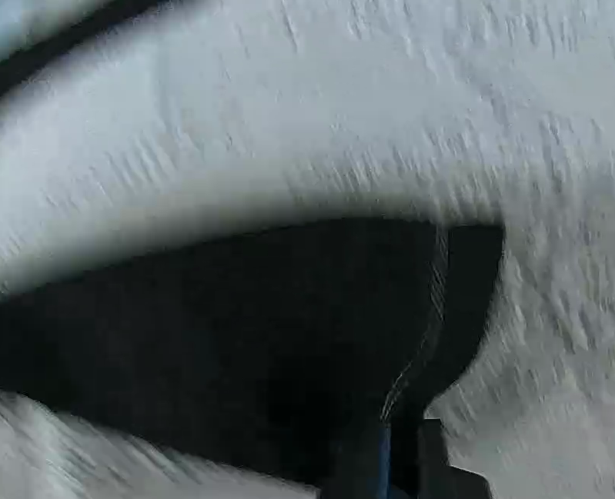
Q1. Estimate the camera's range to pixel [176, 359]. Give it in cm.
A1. 18.4

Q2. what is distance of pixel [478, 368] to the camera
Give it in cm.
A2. 15.3

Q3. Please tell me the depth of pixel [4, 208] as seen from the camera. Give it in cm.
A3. 27.1

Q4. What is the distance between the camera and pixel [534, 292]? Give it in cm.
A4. 15.8

